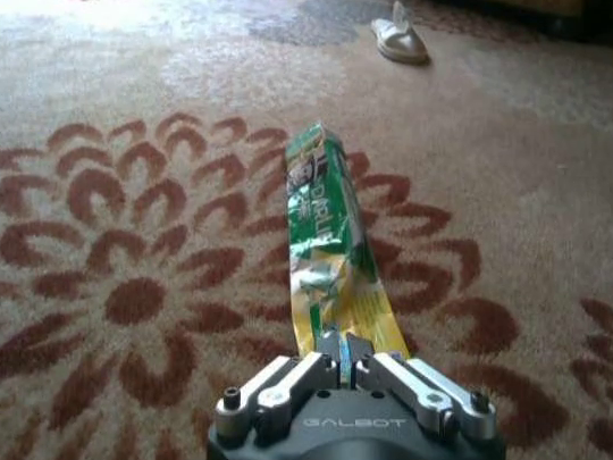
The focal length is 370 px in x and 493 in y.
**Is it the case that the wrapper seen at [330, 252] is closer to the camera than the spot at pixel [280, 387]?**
No

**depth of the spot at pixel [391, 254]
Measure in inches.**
12.6

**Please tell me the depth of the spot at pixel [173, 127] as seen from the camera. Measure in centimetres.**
48.0

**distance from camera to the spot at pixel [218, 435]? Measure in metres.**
0.122

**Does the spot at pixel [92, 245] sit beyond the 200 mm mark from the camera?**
Yes

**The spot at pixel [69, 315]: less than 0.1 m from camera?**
No

